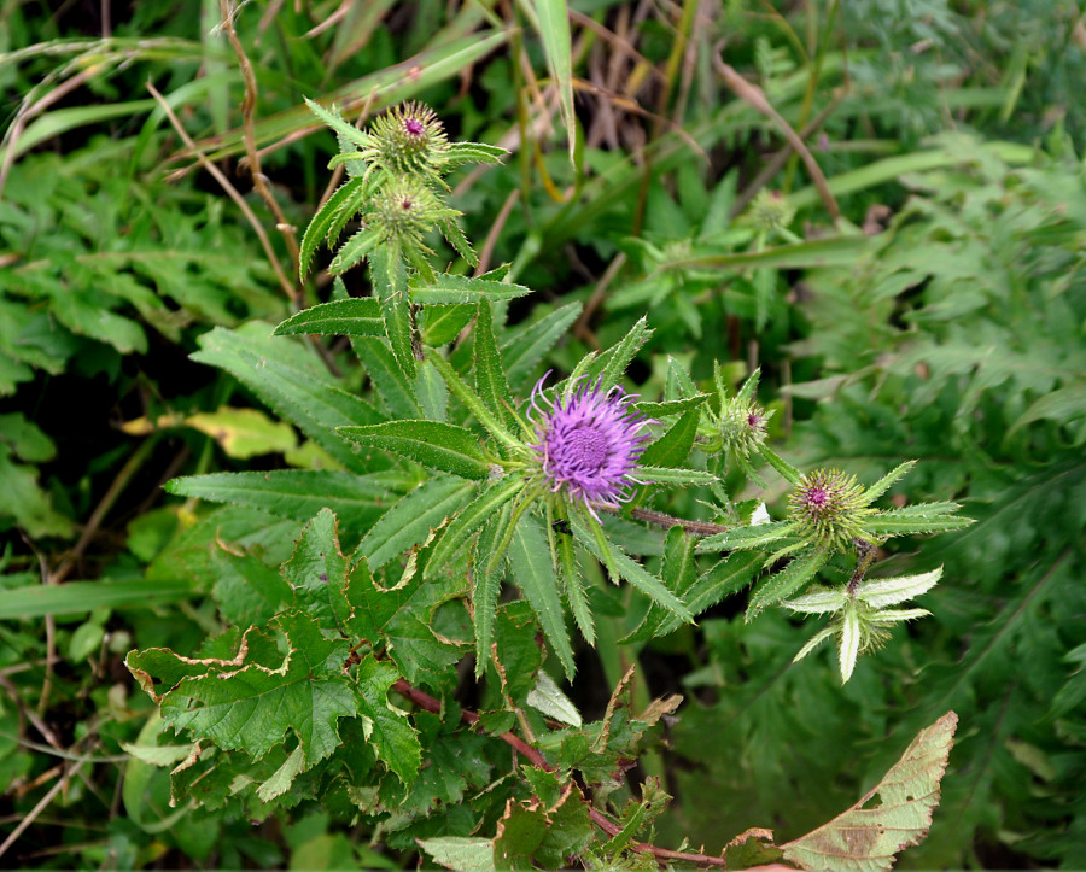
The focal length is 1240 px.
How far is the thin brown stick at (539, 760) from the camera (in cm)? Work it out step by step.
Edges: (396, 682), (698, 867)
Physical size ≈ 9.0 cm
Size in the image = √((698 - 396)² + (867 - 682)²) = 354 px
Depth = focal length × physical size / size in the image = 1240 × 9.0 / 354 = 31.5 cm
